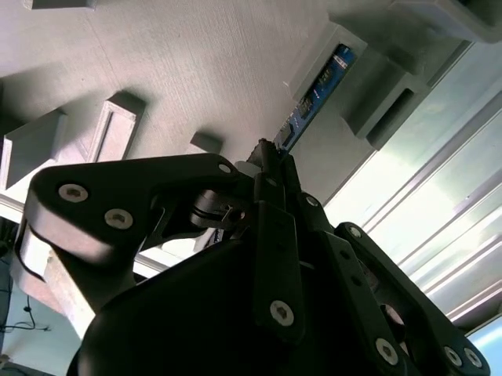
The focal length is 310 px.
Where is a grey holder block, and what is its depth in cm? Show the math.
Location: (122, 110)
Opposite edges: (98, 124), (133, 136)
Size in pixels = √((133 − 98)² + (136 − 124)²) = 37 px
Real size ≈ 1.9 cm
Distance from the camera = focal length × real size ÷ size in pixels = 310 × 1.9 ÷ 37 = 15.9 cm
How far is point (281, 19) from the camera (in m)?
0.14
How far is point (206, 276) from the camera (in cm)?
7.5
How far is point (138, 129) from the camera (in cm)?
17.7
